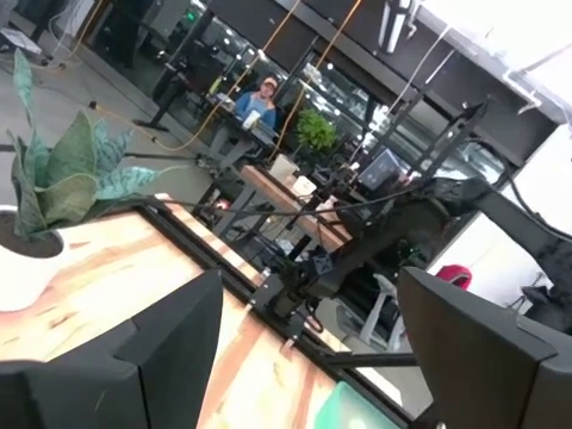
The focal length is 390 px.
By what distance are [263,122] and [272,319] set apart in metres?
3.176

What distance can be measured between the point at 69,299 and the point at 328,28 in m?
4.400

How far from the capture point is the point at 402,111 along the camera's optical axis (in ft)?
14.167

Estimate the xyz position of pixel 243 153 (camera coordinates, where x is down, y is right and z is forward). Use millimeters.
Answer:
(-584, -407, 3680)

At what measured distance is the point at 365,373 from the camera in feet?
2.889

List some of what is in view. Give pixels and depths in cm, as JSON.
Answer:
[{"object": "potted plant", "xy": [19, 232], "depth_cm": 40.8}]

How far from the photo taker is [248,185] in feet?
6.953

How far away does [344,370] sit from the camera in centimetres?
80.2

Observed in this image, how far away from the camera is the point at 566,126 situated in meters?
4.058

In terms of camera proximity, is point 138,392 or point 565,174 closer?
point 138,392

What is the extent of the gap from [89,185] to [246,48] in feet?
14.224

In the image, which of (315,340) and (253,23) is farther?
(253,23)

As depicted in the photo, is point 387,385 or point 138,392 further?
point 387,385

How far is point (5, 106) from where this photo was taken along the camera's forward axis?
2703 mm

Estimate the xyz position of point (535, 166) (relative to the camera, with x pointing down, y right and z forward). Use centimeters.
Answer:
(-50.6, 261.7, 411.2)

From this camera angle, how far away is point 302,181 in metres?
2.332

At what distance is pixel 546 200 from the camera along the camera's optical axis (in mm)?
3912

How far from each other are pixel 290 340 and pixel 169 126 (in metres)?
4.151
